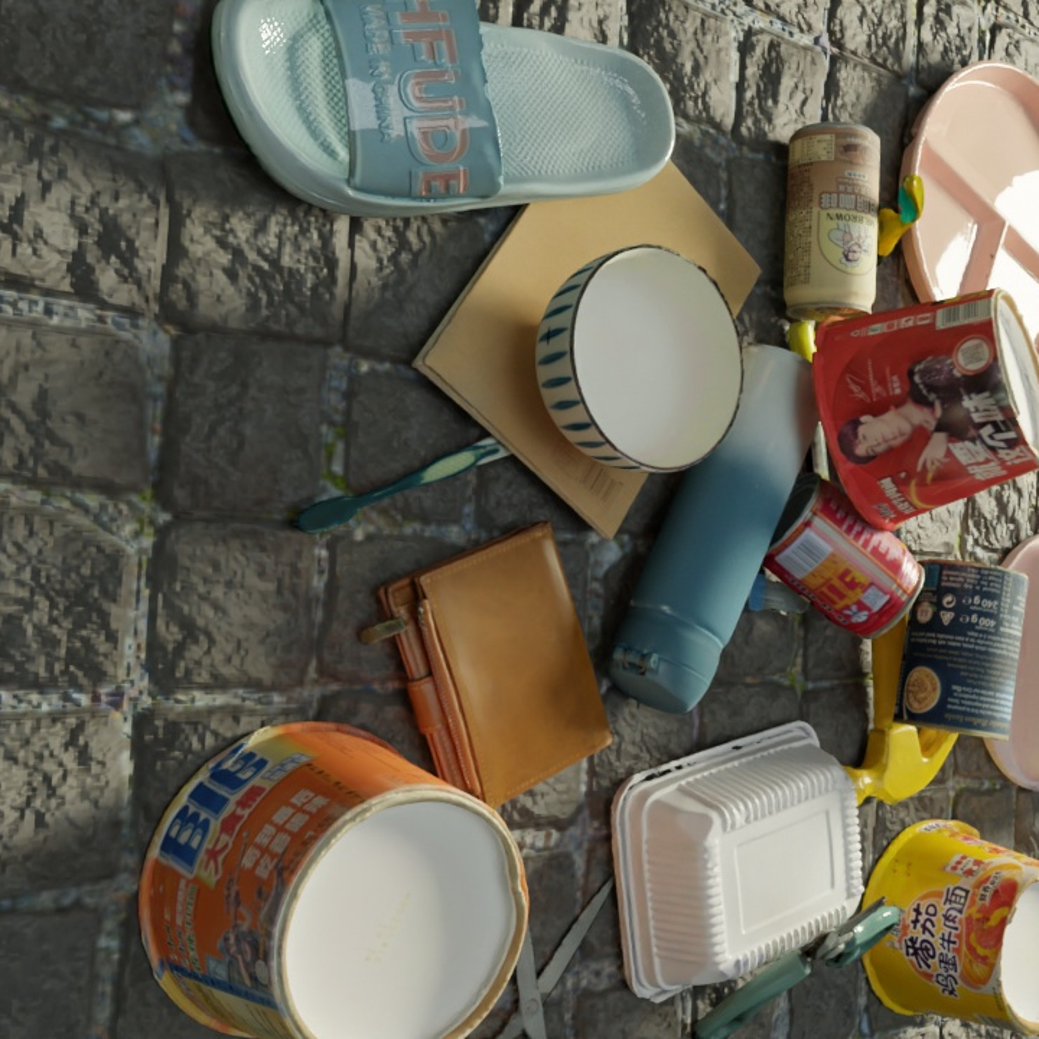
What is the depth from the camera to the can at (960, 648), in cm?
86.6
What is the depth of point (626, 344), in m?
0.662
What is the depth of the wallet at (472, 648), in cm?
68.9
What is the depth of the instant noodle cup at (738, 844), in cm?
79.8
